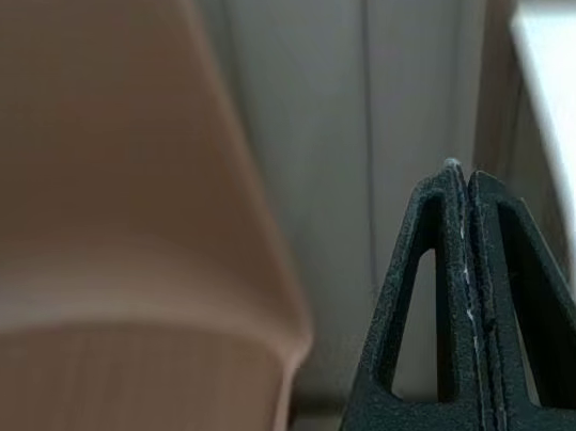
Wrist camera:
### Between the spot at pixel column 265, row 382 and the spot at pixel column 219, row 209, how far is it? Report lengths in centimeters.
14.9 centimetres

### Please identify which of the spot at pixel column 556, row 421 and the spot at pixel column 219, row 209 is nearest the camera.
the spot at pixel column 556, row 421

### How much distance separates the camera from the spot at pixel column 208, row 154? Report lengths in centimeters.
57.6 centimetres

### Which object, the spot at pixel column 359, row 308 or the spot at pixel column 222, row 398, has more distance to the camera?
the spot at pixel column 359, row 308

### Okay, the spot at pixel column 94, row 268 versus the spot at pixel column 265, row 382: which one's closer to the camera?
the spot at pixel column 265, row 382

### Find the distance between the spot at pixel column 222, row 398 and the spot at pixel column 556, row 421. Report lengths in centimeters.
51.8 centimetres

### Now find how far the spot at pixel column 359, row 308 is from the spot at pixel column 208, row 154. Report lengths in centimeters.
39.1 centimetres

